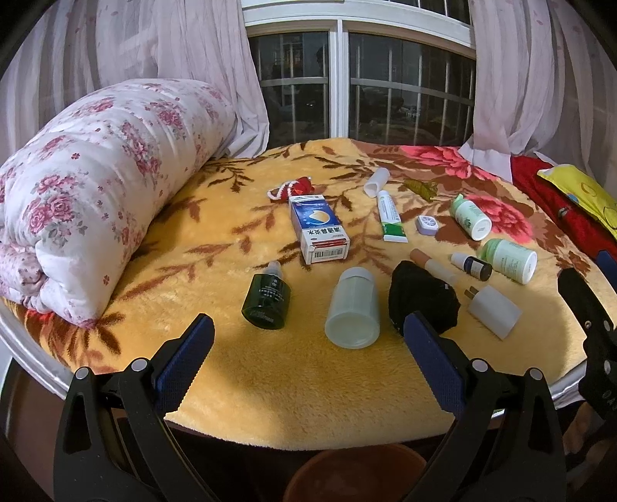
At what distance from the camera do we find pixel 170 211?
0.38 m

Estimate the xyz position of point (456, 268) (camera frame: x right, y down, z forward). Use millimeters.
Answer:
(191, 24, 270)

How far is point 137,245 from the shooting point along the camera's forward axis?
0.27 meters

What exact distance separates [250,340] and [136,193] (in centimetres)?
23.4

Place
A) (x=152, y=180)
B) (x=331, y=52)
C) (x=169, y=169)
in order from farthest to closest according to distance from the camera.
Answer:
(x=331, y=52) > (x=169, y=169) > (x=152, y=180)

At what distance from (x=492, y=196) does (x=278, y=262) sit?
53.4 cm

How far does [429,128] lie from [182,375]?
3.023 ft

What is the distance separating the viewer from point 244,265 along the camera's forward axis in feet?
0.88

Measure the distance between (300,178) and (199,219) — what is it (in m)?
0.18

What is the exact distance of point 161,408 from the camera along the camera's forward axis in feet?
0.18

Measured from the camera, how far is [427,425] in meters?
0.13

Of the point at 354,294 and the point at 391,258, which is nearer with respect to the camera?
the point at 354,294

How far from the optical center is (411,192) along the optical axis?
1.463ft

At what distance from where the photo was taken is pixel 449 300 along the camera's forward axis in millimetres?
145

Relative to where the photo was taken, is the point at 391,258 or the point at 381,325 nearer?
the point at 381,325

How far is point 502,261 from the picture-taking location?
0.24 m

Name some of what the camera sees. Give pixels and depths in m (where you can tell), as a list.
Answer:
- rolled floral quilt (89, 216)
- toothpaste tube (390, 221): 0.338 m
- dark green bottle (267, 297): 0.188 m
- frosted jar (353, 308): 0.163 m
- floral yellow blanket (270, 367): 0.163 m
- white charger (493, 310): 0.162 m

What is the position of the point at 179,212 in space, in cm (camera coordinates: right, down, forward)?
(-23.4, -6.9, 37.5)
